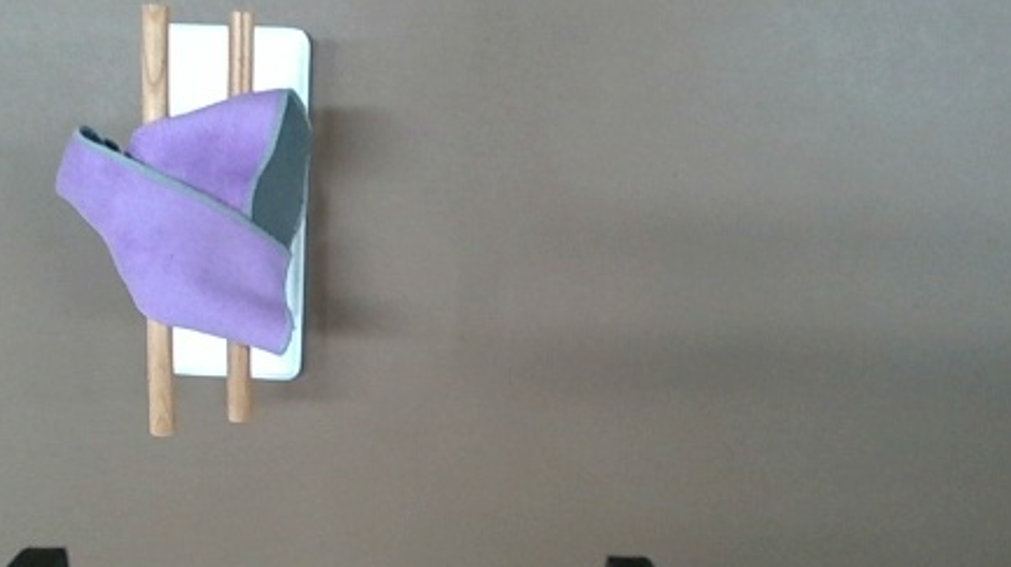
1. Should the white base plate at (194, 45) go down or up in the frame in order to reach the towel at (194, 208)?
down
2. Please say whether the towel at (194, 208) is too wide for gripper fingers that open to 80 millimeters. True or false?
true
